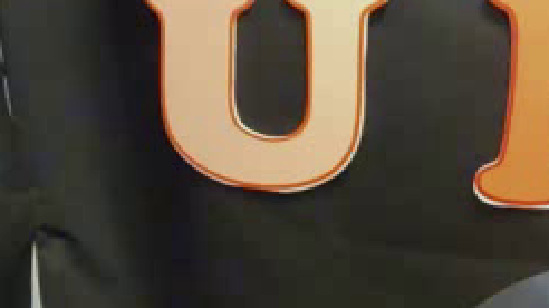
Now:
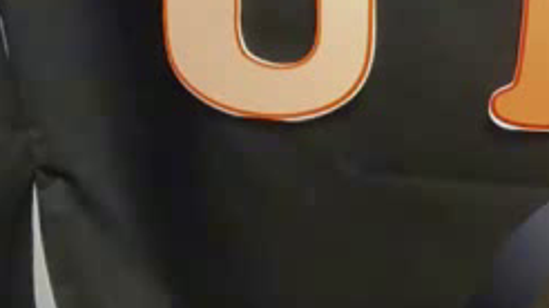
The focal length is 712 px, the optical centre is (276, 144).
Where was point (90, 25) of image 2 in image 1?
[91, 88]
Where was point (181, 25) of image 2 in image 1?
[178, 95]
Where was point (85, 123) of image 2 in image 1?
[85, 183]
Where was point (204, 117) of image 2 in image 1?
[199, 185]
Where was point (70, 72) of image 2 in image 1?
[71, 133]
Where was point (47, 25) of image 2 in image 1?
[50, 87]
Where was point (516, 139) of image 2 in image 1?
[500, 215]
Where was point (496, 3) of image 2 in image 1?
[483, 80]
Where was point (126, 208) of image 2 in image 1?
[122, 266]
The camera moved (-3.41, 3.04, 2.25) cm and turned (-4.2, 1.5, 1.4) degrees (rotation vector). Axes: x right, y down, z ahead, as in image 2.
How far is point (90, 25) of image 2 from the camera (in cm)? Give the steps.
Same point in image 1: (91, 88)
Lens distortion: too large to triangulate
Depth ≈ 93.7 cm
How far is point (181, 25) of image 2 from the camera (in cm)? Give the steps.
Same point in image 1: (178, 95)
Lens distortion: too large to triangulate
Depth ≈ 89.7 cm
